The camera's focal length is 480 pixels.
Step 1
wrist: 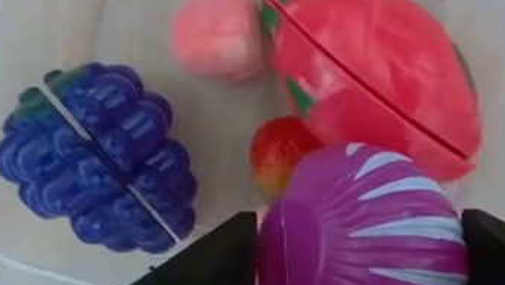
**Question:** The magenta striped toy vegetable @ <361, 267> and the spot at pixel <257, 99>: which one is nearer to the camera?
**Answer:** Of the magenta striped toy vegetable @ <361, 267> and the spot at pixel <257, 99>, the shallower in depth is the magenta striped toy vegetable @ <361, 267>.

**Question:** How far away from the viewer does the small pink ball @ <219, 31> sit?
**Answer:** The distance from the camera to the small pink ball @ <219, 31> comes out to 13.8 cm.

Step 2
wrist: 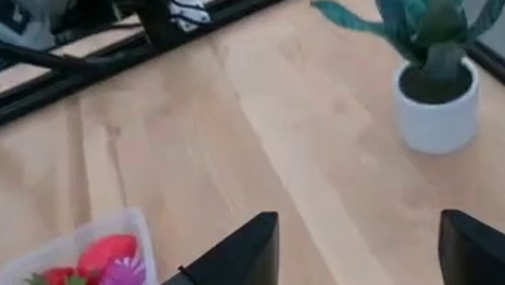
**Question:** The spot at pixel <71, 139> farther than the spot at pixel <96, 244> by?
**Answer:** The additional distance from the camera to the spot at pixel <71, 139>, beyond the spot at pixel <96, 244>, is 22.5 cm.

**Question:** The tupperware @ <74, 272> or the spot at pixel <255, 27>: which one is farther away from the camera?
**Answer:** Of the tupperware @ <74, 272> and the spot at pixel <255, 27>, the more distant from the viewpoint is the spot at pixel <255, 27>.

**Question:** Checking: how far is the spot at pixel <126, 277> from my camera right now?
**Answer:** Along the camera's viewing axis, the spot at pixel <126, 277> is 48.8 cm out.

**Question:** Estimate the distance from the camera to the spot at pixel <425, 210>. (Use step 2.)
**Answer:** The distance from the camera to the spot at pixel <425, 210> comes out to 48.1 cm.

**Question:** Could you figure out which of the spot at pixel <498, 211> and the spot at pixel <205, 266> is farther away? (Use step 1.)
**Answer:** Checking the spot at pixel <498, 211> against the spot at pixel <205, 266>, the farther from the camera turns out to be the spot at pixel <498, 211>.

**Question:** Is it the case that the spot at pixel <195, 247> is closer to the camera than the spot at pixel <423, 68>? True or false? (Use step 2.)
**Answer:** False.

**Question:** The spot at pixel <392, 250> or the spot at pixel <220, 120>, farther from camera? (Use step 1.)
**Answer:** Between the spot at pixel <392, 250> and the spot at pixel <220, 120>, the more distant from the lens is the spot at pixel <220, 120>.

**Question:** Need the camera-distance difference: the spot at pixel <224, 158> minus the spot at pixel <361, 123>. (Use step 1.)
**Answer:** The difference in camera distance, the spot at pixel <224, 158> minus the spot at pixel <361, 123>, is 5.2 cm.

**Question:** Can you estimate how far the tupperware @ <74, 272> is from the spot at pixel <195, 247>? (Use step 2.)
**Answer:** The actual distance between the spot at pixel <195, 247> and the tupperware @ <74, 272> is close to 12.7 cm.

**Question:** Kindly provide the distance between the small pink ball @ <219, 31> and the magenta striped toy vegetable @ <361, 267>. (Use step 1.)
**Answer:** Going straight from the small pink ball @ <219, 31> to the magenta striped toy vegetable @ <361, 267> covers 8.0 cm.

